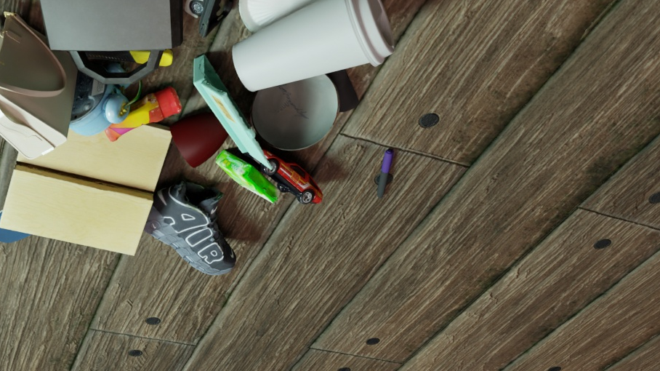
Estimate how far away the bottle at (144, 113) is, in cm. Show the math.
Endpoints: (105, 130), (179, 98)
Physical size ≈ 13.5 cm
Apparent size = √((179 − 105)² + (130 − 98)²) = 81 px
Focal length ≈ 670 px
Distance = focal length × physical size ÷ apparent size = 670 × 13.5 ÷ 81 = 111.7 cm
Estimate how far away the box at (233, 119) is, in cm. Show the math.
Endpoints: (196, 57), (270, 170)
Physical size ≈ 22.1 cm
Apparent size = √((270 − 196)² + (170 − 57)²) = 135 px
Distance = focal length × physical size ÷ apparent size = 670 × 22.1 ÷ 135 = 109.7 cm
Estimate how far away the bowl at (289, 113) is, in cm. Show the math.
Endpoints: (251, 112), (338, 112)
Physical size ≈ 14.6 cm
Apparent size = 338 − 251 = 87 px
Distance = focal length × physical size ÷ apparent size = 670 × 14.6 ÷ 87 = 112.4 cm
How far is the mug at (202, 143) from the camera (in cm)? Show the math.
Endpoints: (178, 151), (219, 121)
Physical size ≈ 8.9 cm
Apparent size = √((219 − 178)² + (151 − 121)²) = 51 px
Distance = focal length × physical size ÷ apparent size = 670 × 8.9 ÷ 51 = 116.9 cm
